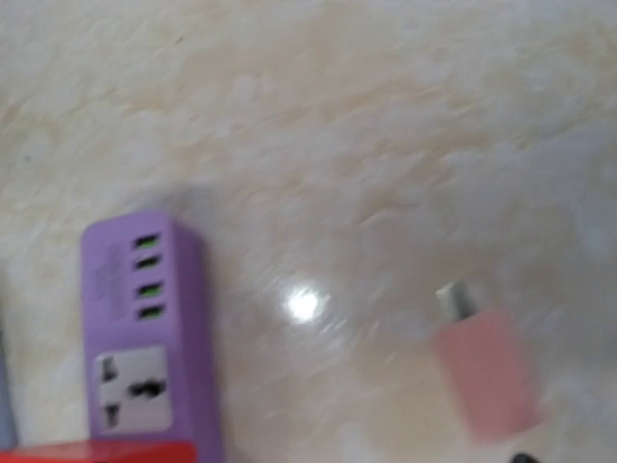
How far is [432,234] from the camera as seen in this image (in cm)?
21.2

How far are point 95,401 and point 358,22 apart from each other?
0.23m

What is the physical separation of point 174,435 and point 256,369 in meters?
0.05

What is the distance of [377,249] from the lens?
0.22 m

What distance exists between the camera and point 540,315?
19.3cm

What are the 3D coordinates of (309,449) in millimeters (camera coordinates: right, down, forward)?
(3, 92, 199)

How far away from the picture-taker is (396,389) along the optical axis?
7.81 inches

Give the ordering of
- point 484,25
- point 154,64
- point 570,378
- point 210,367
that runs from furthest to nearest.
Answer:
point 154,64, point 484,25, point 210,367, point 570,378

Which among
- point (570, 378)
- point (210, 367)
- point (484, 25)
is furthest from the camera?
point (484, 25)

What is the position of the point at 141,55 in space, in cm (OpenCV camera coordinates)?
(-9.8, -10.6, 27.9)

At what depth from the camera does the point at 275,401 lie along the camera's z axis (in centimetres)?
20.8

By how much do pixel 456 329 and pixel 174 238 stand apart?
126 millimetres

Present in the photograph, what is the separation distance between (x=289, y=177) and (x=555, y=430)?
0.534ft

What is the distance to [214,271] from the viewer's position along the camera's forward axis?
0.755 feet

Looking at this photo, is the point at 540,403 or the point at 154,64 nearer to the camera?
the point at 540,403

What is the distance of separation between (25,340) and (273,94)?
0.621ft

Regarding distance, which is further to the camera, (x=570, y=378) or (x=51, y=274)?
(x=51, y=274)

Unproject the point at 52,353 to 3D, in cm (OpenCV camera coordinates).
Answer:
(-13.2, 6.4, 23.8)

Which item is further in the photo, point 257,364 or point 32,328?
point 32,328

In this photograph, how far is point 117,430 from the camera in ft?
0.62

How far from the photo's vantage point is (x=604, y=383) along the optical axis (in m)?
0.18

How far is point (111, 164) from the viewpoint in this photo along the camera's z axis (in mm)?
261

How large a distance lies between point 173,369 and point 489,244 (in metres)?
0.14
